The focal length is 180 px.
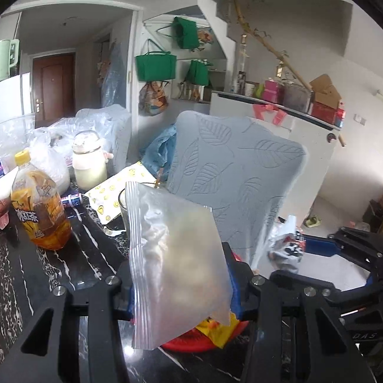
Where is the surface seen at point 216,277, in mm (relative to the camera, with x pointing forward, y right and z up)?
(89, 14, -46)

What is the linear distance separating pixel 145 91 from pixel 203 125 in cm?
150.8

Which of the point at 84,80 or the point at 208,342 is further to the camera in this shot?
the point at 84,80

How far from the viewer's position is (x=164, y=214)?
0.099m

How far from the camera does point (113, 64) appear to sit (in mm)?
1567

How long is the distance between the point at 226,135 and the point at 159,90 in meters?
1.596

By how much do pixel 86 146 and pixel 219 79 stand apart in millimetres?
2880

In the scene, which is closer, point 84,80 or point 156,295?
point 156,295

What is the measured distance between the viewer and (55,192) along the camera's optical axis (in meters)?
0.253

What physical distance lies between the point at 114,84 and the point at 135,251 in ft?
7.112

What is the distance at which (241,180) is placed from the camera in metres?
0.524

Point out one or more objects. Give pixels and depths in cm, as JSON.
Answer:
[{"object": "milky jar", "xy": [88, 164], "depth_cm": 41.0}]

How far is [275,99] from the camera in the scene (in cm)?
116.2

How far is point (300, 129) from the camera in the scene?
1.143 metres

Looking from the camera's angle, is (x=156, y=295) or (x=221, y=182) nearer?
(x=156, y=295)

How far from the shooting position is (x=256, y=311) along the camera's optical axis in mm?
62

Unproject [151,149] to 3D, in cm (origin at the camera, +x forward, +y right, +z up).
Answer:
(157.8, -35.4, 38.1)

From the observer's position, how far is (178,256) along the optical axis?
89mm
